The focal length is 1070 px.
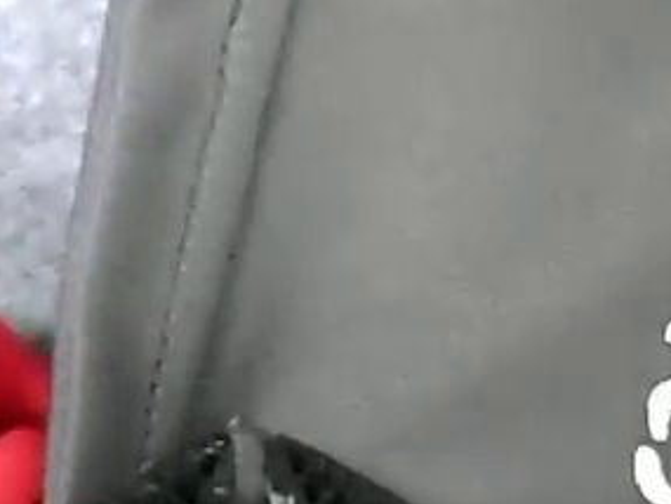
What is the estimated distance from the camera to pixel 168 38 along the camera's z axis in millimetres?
112

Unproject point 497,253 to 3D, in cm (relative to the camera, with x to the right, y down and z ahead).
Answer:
(1.9, 0.0, 12.4)

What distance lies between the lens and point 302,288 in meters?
0.12

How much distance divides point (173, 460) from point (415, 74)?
0.05m

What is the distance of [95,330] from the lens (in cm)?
11.3

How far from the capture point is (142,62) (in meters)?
0.11

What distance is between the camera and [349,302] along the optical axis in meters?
0.12

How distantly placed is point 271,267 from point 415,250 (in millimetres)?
17

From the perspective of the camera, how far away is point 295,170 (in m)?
0.12

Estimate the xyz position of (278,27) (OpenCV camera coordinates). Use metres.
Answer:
(-0.006, -0.024, 0.115)

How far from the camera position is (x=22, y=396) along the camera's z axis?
4.61 inches

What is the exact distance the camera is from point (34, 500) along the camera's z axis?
11.5 cm

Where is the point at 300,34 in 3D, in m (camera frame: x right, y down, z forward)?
(-0.004, -0.024, 0.117)

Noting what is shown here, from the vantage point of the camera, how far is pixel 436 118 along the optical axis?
4.73 inches

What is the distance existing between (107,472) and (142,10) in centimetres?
5.0

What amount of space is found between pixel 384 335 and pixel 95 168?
0.04m

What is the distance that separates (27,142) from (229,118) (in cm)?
2.4

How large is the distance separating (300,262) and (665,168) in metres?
0.04
